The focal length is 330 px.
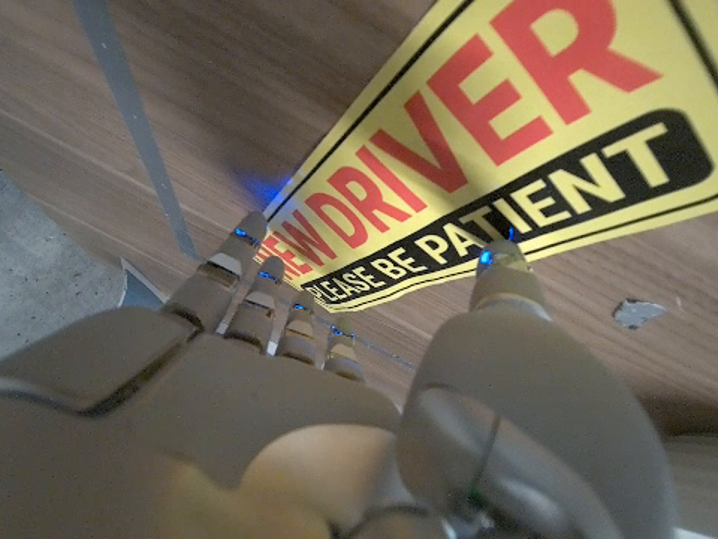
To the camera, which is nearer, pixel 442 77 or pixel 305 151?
pixel 442 77

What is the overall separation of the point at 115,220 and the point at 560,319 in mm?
389

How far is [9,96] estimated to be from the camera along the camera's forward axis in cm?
21.0

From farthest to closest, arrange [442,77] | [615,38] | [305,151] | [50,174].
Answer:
[50,174], [305,151], [442,77], [615,38]

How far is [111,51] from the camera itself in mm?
146

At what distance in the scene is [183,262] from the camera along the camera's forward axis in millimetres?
356

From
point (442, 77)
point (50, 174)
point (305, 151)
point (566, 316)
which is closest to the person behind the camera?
point (442, 77)

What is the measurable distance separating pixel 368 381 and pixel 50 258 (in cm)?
48.5

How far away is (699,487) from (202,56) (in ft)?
1.03

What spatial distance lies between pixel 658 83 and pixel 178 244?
13.28 inches

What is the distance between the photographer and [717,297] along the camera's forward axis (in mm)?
133

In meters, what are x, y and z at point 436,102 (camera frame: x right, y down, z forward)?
(0.025, -0.050, 0.110)

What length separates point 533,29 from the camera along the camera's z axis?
0.09 metres

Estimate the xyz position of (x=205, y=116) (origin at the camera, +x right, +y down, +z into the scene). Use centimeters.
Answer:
(-7.3, -6.7, 15.6)

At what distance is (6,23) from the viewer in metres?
0.15

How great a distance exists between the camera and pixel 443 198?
5.57 inches

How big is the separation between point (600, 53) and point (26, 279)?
2.045 feet

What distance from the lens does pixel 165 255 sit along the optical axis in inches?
14.14

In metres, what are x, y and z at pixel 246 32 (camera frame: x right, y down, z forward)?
(-0.039, -0.076, 0.115)

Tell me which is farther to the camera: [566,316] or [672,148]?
[566,316]

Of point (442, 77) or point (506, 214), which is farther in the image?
point (506, 214)

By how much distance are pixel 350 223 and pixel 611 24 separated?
0.392 ft

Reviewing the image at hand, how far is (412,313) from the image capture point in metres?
0.24
